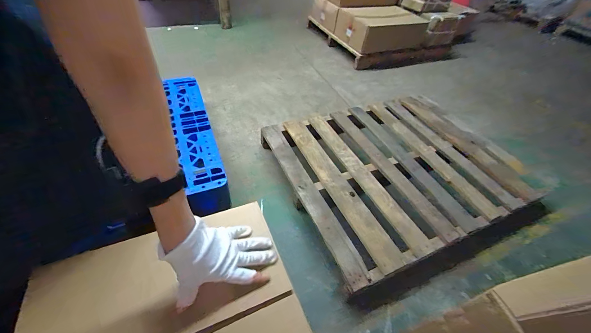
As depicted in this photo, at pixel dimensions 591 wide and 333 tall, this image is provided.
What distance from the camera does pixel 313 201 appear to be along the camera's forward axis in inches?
37.94

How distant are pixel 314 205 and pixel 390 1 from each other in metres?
2.278

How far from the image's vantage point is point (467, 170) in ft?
3.771

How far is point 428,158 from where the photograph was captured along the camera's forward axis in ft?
3.832

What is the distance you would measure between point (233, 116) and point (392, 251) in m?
1.064

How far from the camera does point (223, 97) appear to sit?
1.564 meters

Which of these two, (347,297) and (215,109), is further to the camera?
(215,109)

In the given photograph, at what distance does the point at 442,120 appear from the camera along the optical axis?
1.398 meters

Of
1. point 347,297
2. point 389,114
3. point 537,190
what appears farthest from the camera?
point 389,114

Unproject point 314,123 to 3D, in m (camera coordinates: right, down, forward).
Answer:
(0.099, -0.226, 1.361)

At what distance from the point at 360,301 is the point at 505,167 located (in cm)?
89.9

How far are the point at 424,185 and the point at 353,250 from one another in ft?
1.582

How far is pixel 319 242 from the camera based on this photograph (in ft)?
3.208

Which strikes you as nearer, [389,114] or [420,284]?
[420,284]

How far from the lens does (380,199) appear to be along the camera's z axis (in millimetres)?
1025

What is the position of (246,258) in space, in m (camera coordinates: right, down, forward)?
(-0.084, 0.157, 0.445)

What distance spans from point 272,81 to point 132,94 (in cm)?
196.8

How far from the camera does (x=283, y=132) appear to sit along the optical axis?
124.3cm

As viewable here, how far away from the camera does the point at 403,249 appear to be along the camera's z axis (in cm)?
88.5

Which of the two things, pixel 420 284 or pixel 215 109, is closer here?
pixel 420 284

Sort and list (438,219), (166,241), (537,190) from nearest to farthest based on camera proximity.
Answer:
(166,241) < (438,219) < (537,190)

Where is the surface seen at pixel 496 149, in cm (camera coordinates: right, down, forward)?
(91.3, -7.6, 117.3)

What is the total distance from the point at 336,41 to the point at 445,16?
2.854 ft
